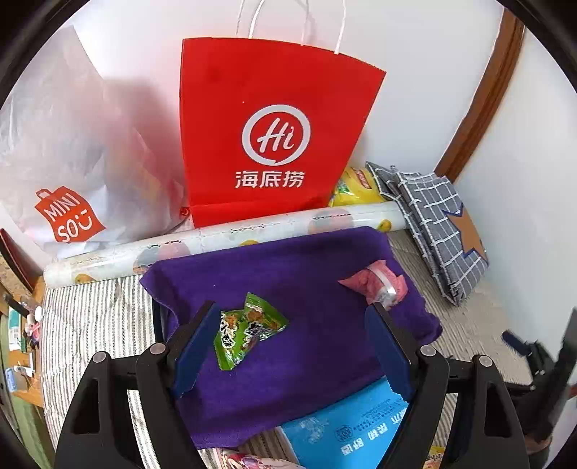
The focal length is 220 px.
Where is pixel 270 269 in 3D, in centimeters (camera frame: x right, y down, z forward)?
(-3.1, 3.2, 29.9)

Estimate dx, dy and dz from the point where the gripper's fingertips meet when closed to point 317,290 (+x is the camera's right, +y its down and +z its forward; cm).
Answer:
(3.3, 2.5, 16.4)

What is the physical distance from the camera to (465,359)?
256 mm

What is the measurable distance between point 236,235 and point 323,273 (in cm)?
13.2

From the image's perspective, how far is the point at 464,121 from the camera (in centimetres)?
41.7

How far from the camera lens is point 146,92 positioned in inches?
8.03

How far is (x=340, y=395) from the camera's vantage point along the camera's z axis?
0.573 feet

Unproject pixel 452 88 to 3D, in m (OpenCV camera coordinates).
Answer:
(0.387, -0.383, 0.331)

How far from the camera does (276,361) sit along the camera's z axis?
0.737 ft

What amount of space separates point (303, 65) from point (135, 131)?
22.3cm

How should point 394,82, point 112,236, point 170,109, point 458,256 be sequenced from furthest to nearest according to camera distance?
point 458,256 → point 394,82 → point 170,109 → point 112,236

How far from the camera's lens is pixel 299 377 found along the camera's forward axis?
21.7cm

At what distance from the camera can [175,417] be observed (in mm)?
41

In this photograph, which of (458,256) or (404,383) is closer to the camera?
(404,383)

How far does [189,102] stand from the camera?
17.3cm

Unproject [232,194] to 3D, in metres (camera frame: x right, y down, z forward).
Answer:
(-0.085, -0.071, 0.296)

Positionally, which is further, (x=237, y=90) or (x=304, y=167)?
(x=304, y=167)

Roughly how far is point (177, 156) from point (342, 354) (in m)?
0.379

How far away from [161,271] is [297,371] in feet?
0.649

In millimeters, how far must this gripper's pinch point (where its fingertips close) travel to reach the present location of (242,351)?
109

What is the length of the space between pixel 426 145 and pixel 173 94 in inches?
23.30

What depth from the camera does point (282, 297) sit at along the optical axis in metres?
0.279

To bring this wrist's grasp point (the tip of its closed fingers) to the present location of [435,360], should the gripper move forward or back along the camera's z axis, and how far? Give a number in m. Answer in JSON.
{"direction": "back", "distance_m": 0.069}

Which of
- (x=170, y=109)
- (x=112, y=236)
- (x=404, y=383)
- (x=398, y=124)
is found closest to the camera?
(x=404, y=383)

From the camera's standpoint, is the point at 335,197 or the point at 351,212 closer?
the point at 351,212

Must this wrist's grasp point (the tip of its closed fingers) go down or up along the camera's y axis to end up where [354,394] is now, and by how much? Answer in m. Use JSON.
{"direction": "down", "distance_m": 0.106}

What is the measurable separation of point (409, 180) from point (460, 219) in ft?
0.581
